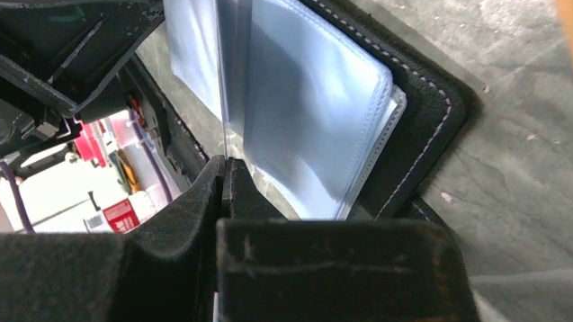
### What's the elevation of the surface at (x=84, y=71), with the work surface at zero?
Around 2.4 inches.

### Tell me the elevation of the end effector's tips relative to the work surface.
Around 1.3 inches.

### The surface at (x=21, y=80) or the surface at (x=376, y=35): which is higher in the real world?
The surface at (x=21, y=80).

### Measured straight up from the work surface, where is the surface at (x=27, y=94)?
Around 3.6 inches.

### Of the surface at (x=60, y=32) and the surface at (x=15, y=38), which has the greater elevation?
The surface at (x=15, y=38).

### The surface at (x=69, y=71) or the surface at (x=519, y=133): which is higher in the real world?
The surface at (x=69, y=71).

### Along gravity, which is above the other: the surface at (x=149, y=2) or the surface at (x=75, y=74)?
The surface at (x=75, y=74).

